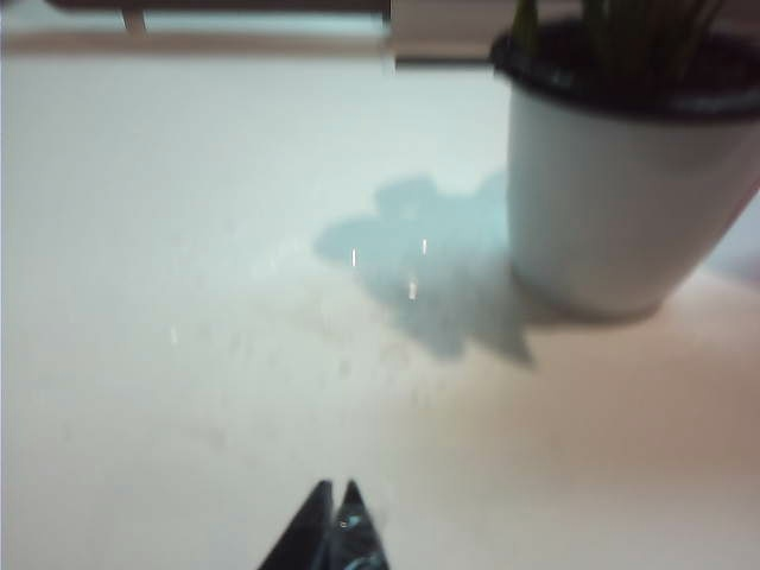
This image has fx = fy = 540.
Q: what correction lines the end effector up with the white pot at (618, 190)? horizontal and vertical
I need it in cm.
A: right 10.2 cm / up 0.6 cm
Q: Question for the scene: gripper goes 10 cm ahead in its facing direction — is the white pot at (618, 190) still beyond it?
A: yes
